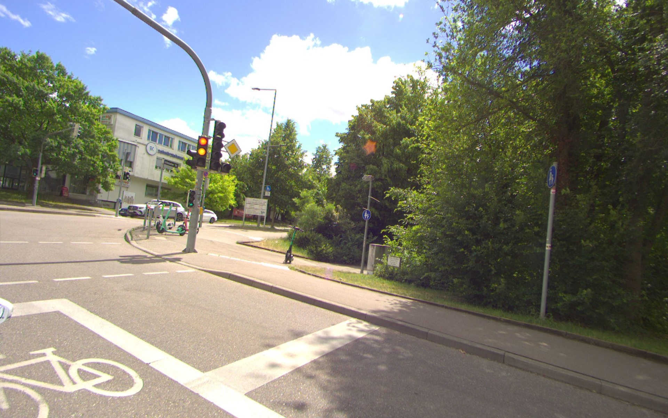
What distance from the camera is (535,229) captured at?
803 cm

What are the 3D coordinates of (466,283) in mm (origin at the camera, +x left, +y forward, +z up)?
(-3171, 8312, -1522)

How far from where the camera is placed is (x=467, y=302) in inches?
330

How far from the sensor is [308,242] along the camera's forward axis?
19.3 meters

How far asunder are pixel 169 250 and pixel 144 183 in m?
38.7

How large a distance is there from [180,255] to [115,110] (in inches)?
1453

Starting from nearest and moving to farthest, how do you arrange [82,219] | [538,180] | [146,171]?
[538,180] < [82,219] < [146,171]

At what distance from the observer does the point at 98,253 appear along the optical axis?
8.05 meters

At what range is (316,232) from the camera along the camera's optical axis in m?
20.9

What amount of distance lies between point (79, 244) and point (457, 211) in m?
9.67

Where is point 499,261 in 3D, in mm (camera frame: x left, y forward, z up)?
(-3697, 7721, -921)

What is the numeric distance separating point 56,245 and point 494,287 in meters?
10.2

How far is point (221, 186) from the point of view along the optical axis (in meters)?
44.5

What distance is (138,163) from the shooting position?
40.5 m

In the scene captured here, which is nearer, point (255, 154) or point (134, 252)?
point (134, 252)

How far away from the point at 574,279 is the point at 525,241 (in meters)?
1.20

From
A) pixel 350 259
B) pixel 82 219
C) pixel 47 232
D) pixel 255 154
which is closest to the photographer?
pixel 47 232

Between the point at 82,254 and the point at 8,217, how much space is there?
9356 mm

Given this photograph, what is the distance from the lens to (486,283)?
7.92 metres

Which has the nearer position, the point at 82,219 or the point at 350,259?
the point at 82,219

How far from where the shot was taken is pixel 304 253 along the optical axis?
60.8ft

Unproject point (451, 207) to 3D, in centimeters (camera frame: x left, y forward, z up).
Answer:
(-274, 814, 25)

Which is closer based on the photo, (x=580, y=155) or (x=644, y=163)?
(x=644, y=163)
